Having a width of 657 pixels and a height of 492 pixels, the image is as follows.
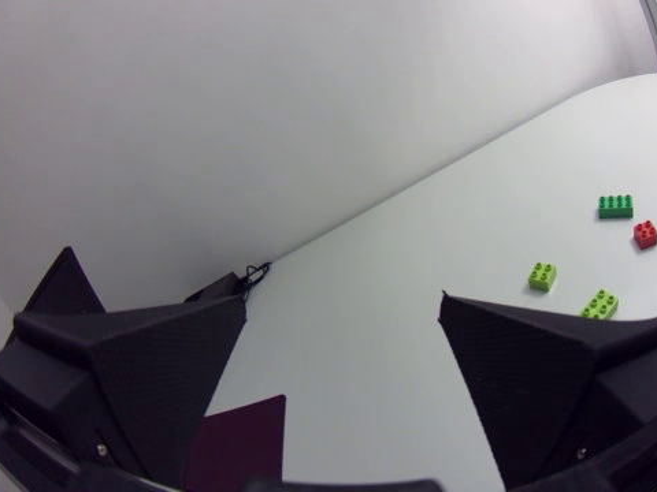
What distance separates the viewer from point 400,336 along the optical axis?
442 millimetres

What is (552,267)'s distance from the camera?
0.334 meters

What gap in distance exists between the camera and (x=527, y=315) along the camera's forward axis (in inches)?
2.60

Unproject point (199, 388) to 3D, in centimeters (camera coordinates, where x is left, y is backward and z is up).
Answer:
(3.7, -7.7, -4.1)

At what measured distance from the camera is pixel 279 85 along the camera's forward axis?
0.718 m

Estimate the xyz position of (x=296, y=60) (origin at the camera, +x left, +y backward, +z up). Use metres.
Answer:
(0.086, -0.687, 0.468)

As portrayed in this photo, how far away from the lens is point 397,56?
68.0 centimetres

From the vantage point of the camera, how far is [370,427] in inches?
13.51

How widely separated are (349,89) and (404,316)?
57.5 cm

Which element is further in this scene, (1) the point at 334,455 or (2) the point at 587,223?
(2) the point at 587,223

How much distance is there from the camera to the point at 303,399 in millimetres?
443

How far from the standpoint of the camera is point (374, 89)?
28.53 inches

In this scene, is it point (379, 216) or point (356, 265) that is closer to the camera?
point (356, 265)

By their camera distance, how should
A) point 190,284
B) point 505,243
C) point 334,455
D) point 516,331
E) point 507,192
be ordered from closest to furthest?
point 516,331 → point 334,455 → point 505,243 → point 507,192 → point 190,284

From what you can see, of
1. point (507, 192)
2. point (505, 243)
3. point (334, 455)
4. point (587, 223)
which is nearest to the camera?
point (334, 455)

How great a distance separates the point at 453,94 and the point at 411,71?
13.6 centimetres

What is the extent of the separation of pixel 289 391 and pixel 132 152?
811 millimetres

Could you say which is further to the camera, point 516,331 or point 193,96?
point 193,96

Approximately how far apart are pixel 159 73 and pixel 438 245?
84.3cm

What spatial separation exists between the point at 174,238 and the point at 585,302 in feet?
3.433

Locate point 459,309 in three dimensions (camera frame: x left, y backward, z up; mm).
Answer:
(-40, -89, -20)

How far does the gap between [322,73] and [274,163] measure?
27.6 cm

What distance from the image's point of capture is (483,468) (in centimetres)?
22.1
